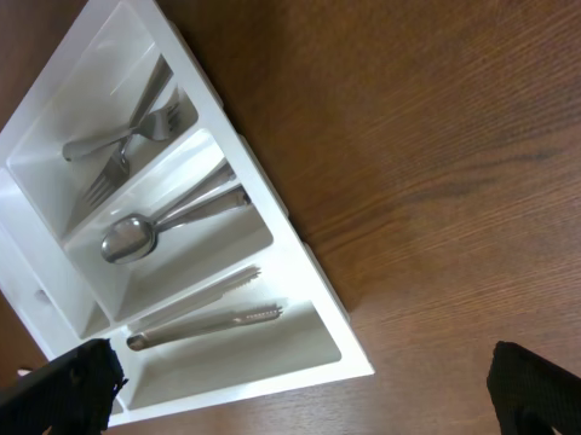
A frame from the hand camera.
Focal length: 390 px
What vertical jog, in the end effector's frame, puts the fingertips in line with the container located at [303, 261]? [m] 0.072 meters down
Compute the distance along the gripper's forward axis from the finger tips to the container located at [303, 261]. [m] 0.166 meters
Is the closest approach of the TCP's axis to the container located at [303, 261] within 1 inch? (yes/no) No
